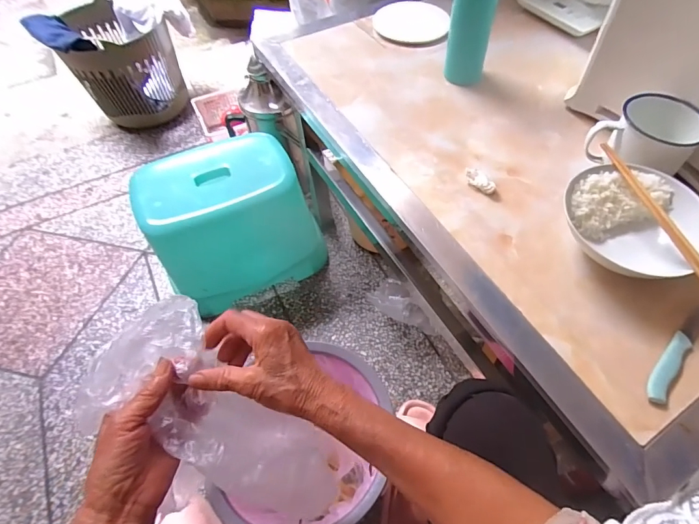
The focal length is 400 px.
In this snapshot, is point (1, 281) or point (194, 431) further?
point (1, 281)

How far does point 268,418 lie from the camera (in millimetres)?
406

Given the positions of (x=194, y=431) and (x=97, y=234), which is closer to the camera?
(x=194, y=431)

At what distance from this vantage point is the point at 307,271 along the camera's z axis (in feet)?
3.56

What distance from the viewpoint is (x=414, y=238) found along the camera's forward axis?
1.587ft

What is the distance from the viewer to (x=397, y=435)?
322mm

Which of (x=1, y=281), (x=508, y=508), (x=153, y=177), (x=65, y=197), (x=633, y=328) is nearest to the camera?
(x=508, y=508)

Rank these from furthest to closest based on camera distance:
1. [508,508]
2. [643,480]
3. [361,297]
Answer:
1. [361,297]
2. [643,480]
3. [508,508]

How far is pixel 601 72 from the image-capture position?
53.1 centimetres

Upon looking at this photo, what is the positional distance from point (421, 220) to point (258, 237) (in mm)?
598

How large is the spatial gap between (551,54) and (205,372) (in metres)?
0.74

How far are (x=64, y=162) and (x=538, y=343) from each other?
1.56 meters

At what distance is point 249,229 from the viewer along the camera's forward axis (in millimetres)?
988

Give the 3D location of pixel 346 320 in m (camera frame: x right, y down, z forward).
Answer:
(-0.002, 0.146, 1.007)

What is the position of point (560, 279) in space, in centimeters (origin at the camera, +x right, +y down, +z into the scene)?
(23.9, 2.0, 43.3)

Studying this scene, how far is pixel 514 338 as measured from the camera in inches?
15.87

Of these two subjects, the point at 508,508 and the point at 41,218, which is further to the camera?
the point at 41,218

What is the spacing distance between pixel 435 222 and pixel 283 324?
0.23 m

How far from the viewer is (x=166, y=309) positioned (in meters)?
0.40

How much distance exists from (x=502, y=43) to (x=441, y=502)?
76.4cm

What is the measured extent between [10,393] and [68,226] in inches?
18.72

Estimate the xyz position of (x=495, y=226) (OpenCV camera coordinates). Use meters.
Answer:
(0.182, -0.044, 0.483)

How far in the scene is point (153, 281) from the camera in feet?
3.66
